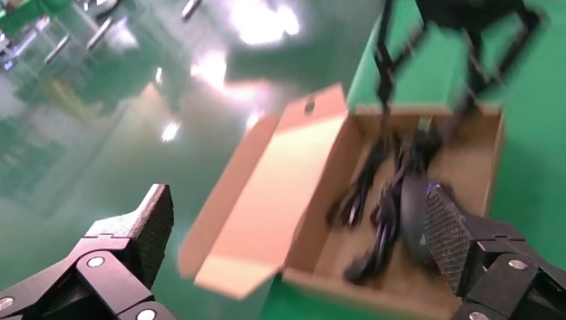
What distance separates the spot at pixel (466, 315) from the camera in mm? 85
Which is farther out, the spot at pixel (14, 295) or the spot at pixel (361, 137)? spot at pixel (361, 137)
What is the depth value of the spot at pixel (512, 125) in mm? 366
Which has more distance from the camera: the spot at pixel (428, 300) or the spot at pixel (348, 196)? spot at pixel (348, 196)
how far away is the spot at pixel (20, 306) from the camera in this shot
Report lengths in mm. 87
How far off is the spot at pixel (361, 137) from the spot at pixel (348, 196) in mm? 68
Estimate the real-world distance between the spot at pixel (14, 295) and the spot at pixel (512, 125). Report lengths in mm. 392
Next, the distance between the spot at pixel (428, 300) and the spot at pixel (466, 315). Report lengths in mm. 238
